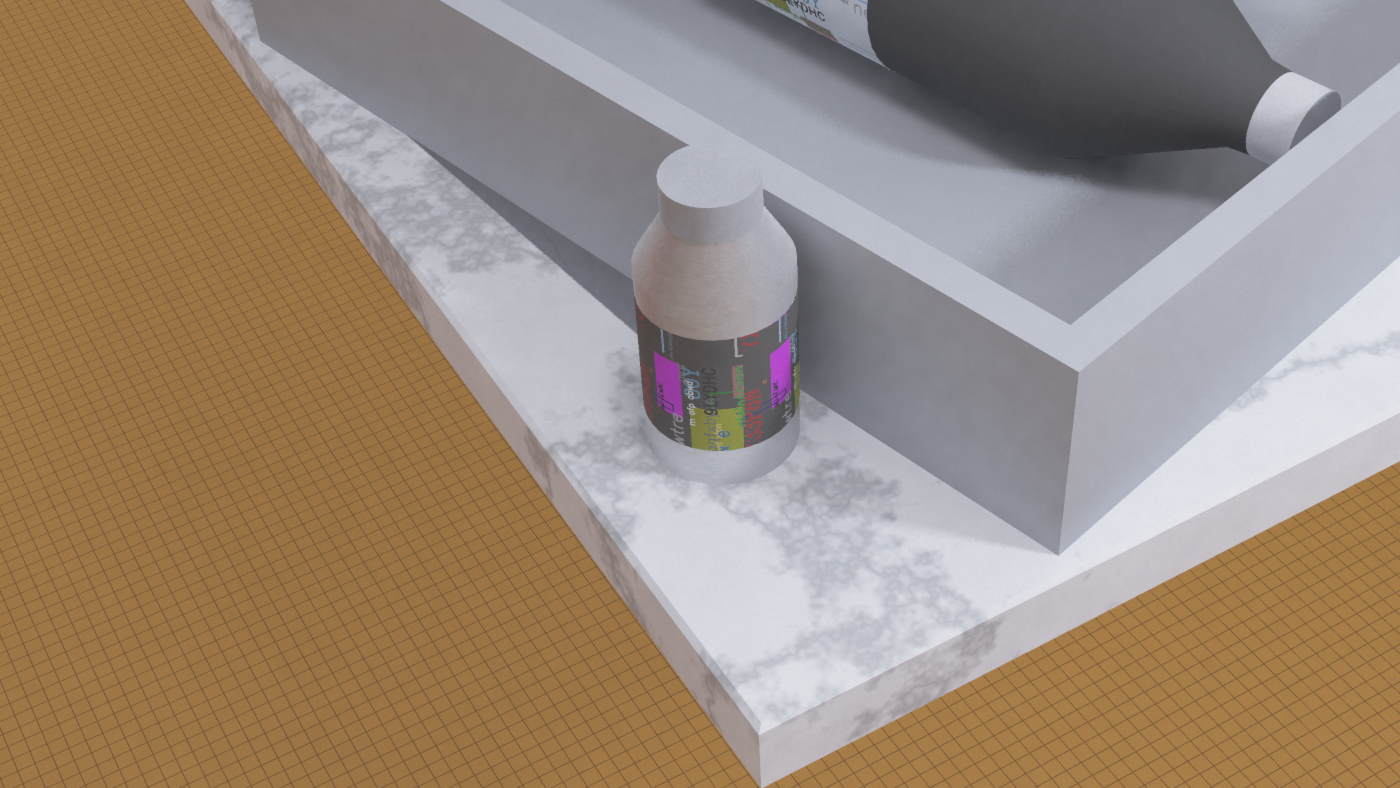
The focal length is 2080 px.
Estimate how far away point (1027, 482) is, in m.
0.60
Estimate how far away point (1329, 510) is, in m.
1.73
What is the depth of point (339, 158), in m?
0.77
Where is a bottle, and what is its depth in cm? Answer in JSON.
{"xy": [717, 320], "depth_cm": 59.3}
